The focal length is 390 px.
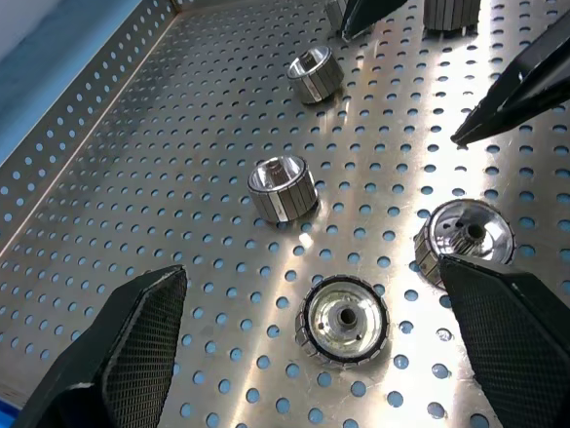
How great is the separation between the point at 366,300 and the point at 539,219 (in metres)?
0.096

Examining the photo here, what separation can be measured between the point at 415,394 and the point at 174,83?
0.333 metres

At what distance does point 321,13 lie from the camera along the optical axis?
0.363 m

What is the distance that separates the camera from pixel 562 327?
66mm

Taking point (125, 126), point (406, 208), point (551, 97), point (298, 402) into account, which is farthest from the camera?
point (125, 126)

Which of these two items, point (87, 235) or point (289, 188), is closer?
point (289, 188)

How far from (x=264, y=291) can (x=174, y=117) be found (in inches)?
7.79

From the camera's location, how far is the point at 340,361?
0.551 ft

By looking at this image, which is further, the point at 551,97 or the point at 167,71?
the point at 167,71

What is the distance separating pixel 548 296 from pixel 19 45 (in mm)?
705

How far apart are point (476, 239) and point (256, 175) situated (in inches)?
4.82

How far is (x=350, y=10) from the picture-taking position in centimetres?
15.8

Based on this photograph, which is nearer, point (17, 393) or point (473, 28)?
point (17, 393)

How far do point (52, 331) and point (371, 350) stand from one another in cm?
19.7

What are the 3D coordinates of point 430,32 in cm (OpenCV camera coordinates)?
(11.2, -14.0, 29.8)

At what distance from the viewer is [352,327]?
17.4 centimetres

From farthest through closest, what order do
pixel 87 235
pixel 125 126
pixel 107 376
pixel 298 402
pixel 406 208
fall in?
pixel 125 126 → pixel 87 235 → pixel 406 208 → pixel 298 402 → pixel 107 376

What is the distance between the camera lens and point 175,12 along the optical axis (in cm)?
45.8

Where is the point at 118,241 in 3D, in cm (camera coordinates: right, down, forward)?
(-11.7, 1.9, 26.5)

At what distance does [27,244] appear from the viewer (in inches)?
11.66

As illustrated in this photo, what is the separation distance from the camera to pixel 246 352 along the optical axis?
192mm

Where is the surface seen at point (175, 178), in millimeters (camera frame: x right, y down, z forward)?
(-82, -26, 286)

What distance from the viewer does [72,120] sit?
0.355m
